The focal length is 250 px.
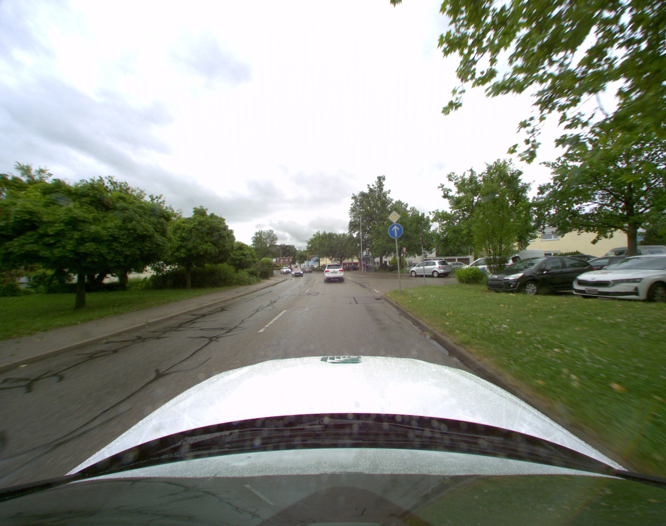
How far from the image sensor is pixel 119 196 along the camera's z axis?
9.72 m

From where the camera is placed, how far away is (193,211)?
1599 centimetres

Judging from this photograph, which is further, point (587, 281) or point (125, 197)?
point (125, 197)

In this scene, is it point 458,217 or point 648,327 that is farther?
point 458,217

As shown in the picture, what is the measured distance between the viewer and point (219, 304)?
425 inches

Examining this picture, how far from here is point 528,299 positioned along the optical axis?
268 inches

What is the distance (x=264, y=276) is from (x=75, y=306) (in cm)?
2239

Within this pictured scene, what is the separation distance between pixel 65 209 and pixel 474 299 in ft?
43.5

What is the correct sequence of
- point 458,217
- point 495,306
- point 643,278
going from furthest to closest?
point 458,217, point 643,278, point 495,306

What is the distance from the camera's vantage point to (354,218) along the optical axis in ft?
137

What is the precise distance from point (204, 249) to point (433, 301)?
43.8 ft

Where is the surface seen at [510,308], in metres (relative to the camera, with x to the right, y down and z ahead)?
(4.14, 1.10, 5.96)

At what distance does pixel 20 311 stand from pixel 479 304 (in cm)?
1507

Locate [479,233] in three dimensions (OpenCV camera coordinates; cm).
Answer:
(746, -146, 1310)

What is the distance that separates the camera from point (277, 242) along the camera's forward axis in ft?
239

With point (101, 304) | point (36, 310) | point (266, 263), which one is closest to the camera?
point (36, 310)

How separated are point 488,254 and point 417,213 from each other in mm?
20127

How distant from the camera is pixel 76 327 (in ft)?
22.6

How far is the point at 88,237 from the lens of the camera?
325 inches

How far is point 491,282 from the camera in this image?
10170mm

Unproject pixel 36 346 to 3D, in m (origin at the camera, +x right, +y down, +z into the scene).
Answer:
(-6.38, 1.77, 5.29)

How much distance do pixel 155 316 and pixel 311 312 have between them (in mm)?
5276

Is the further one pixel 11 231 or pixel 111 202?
pixel 111 202
